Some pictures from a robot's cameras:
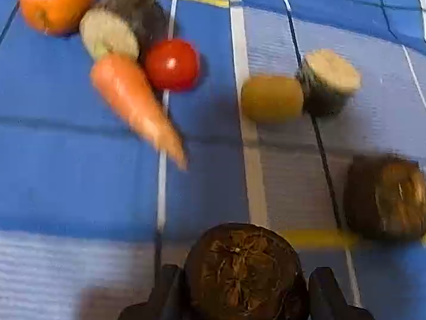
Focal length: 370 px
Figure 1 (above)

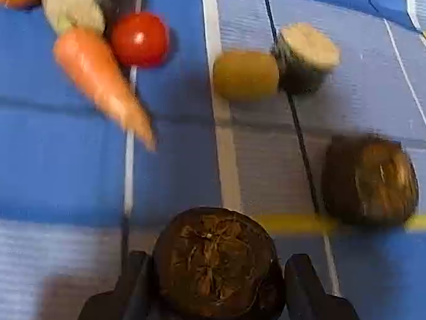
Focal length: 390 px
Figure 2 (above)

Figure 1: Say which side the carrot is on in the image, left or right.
left

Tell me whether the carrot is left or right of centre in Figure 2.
left

